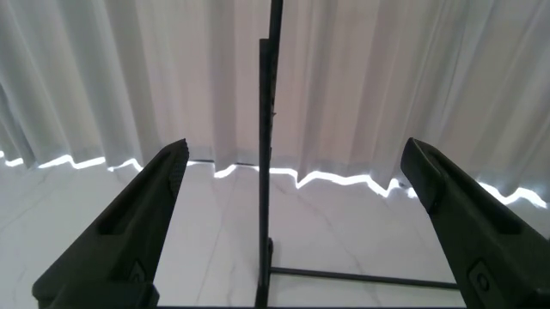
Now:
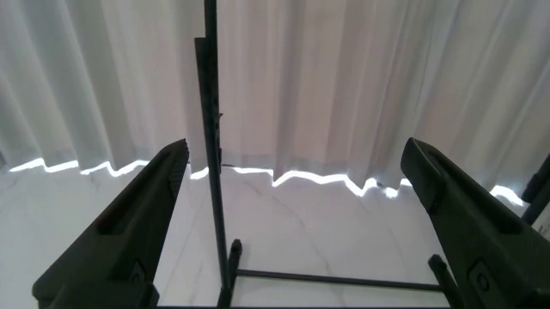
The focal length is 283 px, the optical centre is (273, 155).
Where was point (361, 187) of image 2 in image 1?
[385, 188]
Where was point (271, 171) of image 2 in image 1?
[294, 172]
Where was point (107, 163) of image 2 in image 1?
[133, 160]
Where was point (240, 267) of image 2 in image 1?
[273, 264]
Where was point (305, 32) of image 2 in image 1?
[337, 34]
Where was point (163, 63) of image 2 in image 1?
[195, 62]
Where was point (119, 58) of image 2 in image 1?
[151, 57]
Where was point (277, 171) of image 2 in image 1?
[301, 172]
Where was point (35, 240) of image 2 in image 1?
[69, 235]
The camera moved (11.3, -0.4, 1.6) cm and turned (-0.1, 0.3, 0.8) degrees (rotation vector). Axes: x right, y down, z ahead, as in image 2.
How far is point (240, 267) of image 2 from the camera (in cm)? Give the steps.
In image 1: (273, 264)
Lens distortion: small
Without the rotation = (273, 264) rotated by (0.1, -0.3, -0.8) degrees = (273, 263)
Shift in x = 273 − 240 = 33 px
Pixels from centre = 273 − 273 = 0 px
Depth = (focal length × move right − pixels from centre × move ahead) ÷ shift = (283 × 11.3 − 0 × 1.6) ÷ 33 = (3197.9 − 0) ÷ 33 = 3197.9 ÷ 33 = 96.9 cm
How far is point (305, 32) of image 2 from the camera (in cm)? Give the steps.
In image 1: (337, 34)
Lens distortion: small
Without the rotation = (337, 34) rotated by (0.1, -0.3, -0.8) degrees = (334, 33)
Shift in x = 334 − 305 = 29 px
Pixels from centre = 334 − 273 = 61 px
Depth = (focal length × move right − pixels from centre × move ahead) ÷ shift = (283 × 11.3 − 61 × 1.6) ÷ 29 = (3197.9 − 97.6) ÷ 29 = 3100.3 ÷ 29 = 106.9 cm
